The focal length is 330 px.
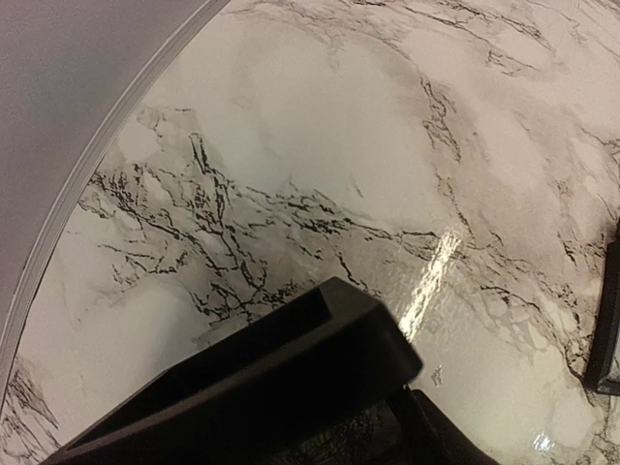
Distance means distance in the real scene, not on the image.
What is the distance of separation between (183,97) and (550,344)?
194 mm

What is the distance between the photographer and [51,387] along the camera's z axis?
0.11 metres

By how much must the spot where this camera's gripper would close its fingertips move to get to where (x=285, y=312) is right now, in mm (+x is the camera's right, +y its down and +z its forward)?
(-10, -31, 5)

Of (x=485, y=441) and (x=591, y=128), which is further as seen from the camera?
(x=591, y=128)

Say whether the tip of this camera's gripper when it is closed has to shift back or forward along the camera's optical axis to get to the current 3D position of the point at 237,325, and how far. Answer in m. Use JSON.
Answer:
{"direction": "forward", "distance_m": 0.020}

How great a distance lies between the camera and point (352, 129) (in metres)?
0.13

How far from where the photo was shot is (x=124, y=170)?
127 mm

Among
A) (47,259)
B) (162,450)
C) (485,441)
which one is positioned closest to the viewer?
(162,450)

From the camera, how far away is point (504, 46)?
5.26 inches

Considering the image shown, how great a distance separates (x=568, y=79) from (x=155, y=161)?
0.22 metres

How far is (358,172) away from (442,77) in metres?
0.06

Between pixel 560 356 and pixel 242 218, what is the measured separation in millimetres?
143

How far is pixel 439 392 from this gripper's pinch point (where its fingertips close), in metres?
0.05

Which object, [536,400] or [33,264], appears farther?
[33,264]

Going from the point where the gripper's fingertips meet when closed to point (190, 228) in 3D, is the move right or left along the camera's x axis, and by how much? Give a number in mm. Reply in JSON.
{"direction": "left", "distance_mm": 50}

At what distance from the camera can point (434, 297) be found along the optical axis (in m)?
0.11

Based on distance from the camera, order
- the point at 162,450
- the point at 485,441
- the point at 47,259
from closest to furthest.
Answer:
the point at 162,450 → the point at 485,441 → the point at 47,259

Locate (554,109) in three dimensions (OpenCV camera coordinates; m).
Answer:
(0.120, -0.065, 0.126)

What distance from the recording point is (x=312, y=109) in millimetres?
128

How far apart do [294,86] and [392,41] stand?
0.06 metres

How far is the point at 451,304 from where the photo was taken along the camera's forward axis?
112 mm

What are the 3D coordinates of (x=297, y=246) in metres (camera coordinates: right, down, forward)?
(-0.007, 0.003, 0.118)

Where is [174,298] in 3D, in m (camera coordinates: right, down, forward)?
(-0.054, 0.023, 0.116)

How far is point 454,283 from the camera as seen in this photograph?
0.11 meters

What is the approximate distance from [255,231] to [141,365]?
7.2 centimetres

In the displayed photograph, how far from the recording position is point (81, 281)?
119 mm
